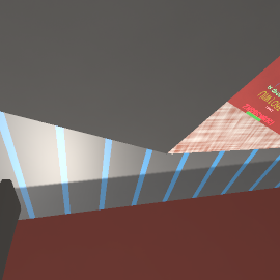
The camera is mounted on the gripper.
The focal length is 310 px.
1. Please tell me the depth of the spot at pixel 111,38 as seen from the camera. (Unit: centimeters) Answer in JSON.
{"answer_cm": 15.9}
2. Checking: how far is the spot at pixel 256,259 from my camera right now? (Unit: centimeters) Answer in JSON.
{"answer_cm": 68.5}
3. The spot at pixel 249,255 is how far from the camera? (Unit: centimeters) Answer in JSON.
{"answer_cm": 68.8}
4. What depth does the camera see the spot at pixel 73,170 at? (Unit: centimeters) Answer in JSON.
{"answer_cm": 38.9}
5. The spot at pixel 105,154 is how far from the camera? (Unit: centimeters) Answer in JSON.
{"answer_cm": 37.6}
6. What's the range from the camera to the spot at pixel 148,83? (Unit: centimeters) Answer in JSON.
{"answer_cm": 19.1}
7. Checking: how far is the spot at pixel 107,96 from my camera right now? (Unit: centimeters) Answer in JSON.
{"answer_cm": 19.2}
